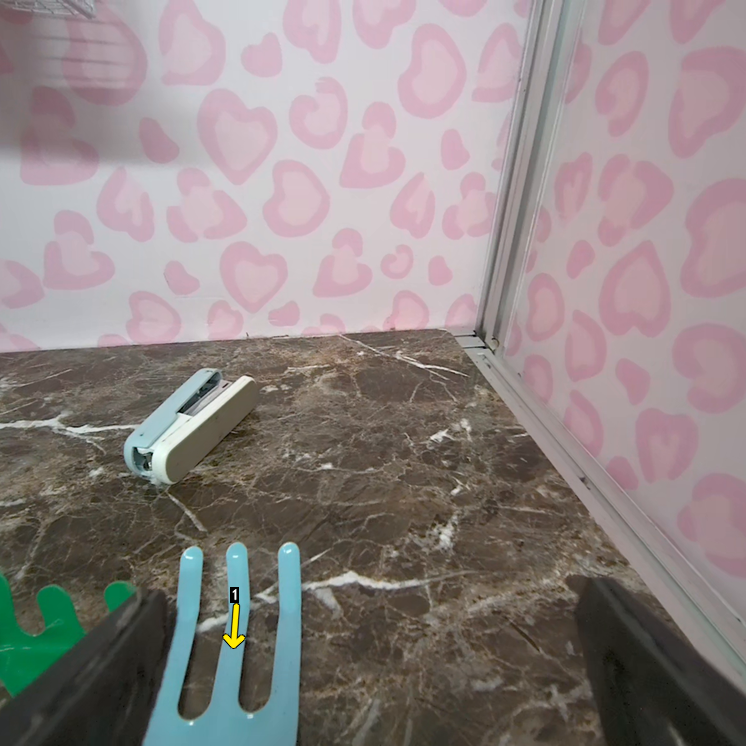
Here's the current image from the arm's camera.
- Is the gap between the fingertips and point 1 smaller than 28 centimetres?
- yep
